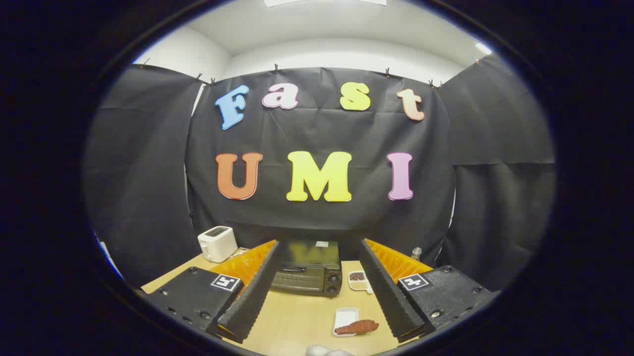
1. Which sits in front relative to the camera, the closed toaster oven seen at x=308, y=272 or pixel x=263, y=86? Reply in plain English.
Of the closed toaster oven seen at x=308, y=272 and pixel x=263, y=86, the lower depth value goes to the closed toaster oven seen at x=308, y=272.
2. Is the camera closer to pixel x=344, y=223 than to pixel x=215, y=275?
No.
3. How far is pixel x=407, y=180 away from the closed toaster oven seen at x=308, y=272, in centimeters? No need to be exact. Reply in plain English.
The distance from pixel x=407, y=180 to the closed toaster oven seen at x=308, y=272 is 79 cm.
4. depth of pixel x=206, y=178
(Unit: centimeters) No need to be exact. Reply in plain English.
The camera is separated from pixel x=206, y=178 by 87 cm.
